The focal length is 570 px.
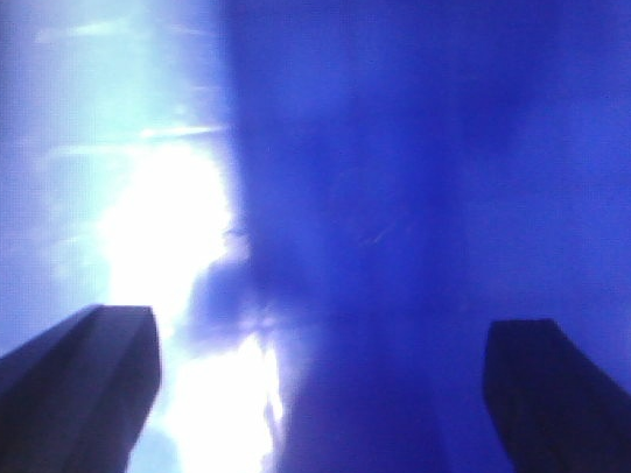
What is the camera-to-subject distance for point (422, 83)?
0.549 ft

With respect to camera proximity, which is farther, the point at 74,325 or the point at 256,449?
the point at 256,449

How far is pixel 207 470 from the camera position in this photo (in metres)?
0.17

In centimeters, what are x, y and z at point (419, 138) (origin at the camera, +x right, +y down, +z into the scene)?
(3.0, -2.9, 16.8)

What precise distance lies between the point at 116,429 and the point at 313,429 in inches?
3.35

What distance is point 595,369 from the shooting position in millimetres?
95

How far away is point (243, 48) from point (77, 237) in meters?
0.07

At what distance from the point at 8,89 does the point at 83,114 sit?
2.3cm

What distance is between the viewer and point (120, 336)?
0.10 m

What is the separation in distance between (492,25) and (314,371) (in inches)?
4.45

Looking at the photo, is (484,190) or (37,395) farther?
(484,190)

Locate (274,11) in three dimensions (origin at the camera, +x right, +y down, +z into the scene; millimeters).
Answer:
(-12, -66, 166)

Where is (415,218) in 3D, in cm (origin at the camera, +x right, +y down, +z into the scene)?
(2.9, -0.5, 16.9)

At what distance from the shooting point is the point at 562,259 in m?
0.17

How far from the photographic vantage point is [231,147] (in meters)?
0.17

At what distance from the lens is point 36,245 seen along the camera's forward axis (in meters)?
0.17

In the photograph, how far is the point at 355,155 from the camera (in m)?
0.17

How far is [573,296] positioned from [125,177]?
0.440 ft

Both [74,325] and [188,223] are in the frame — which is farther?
[188,223]

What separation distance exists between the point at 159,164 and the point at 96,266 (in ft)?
0.12

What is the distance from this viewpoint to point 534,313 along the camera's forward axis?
171 millimetres
